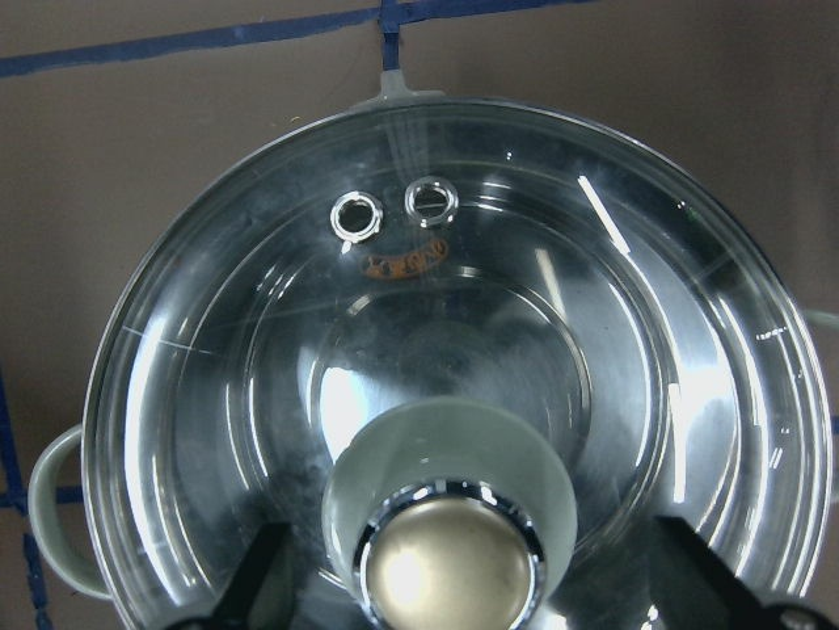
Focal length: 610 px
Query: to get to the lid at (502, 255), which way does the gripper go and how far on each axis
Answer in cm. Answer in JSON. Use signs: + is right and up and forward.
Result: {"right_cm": 2.3, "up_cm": 7.2, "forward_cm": 11.6}
